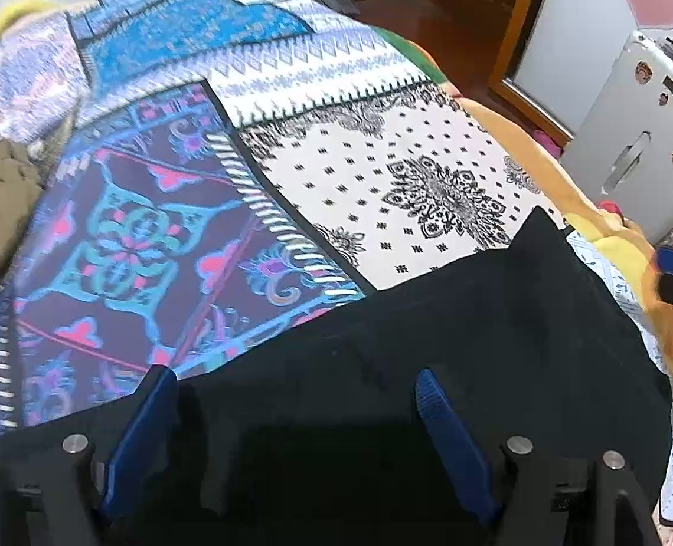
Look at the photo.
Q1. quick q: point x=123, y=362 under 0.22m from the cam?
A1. yes

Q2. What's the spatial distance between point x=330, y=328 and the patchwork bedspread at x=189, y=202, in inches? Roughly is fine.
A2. 6in

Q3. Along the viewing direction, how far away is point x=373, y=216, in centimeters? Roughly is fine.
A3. 23cm

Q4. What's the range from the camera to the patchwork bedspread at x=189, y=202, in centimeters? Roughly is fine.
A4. 23cm

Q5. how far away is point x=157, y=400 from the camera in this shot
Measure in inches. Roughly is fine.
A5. 4in

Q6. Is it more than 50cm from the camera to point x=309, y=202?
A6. no

